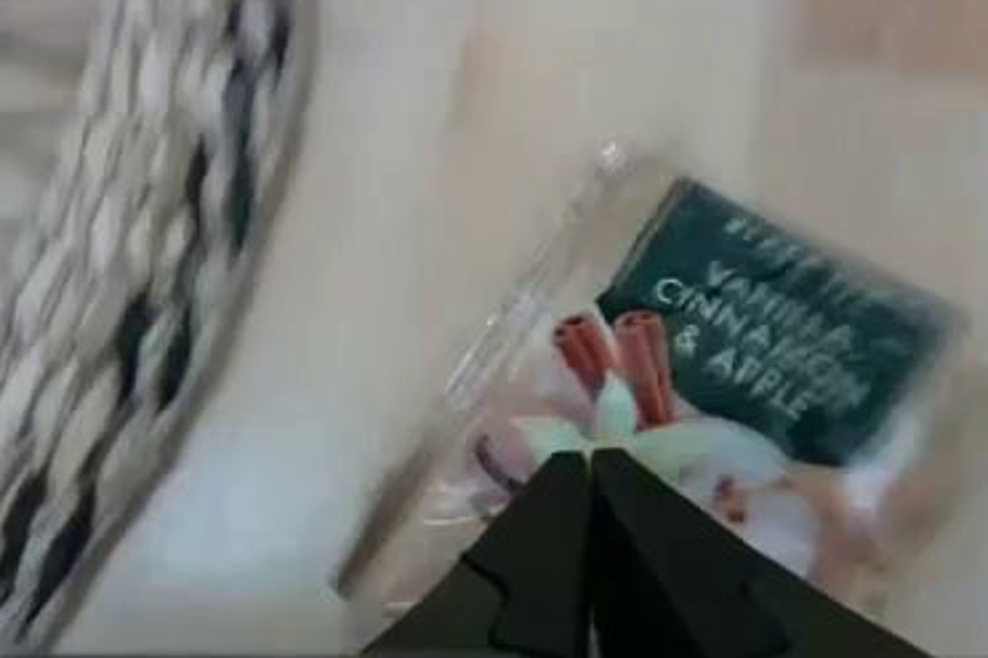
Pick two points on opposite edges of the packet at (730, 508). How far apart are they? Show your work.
Physical span ≈ 6.4 cm
Edges: (455, 371), (881, 584)
Span in pixels = √((881 - 455)² + (584 - 371)²) = 476 px
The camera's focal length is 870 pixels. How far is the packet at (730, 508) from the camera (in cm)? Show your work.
Depth = focal length × physical span / span in pixels = 870 × 6.4 / 476 = 11.7 cm
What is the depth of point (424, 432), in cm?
11.7
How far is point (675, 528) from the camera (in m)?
0.081
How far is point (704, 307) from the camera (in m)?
0.121
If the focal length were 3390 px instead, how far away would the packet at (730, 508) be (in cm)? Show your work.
Depth = focal length × physical span / span in pixels = 3390 × 6.4 / 476 = 45.6 cm
